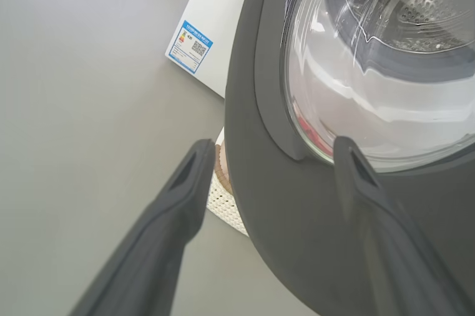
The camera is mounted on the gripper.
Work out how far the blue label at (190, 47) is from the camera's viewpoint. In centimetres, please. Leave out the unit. 66
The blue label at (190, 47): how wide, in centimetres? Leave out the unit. 7
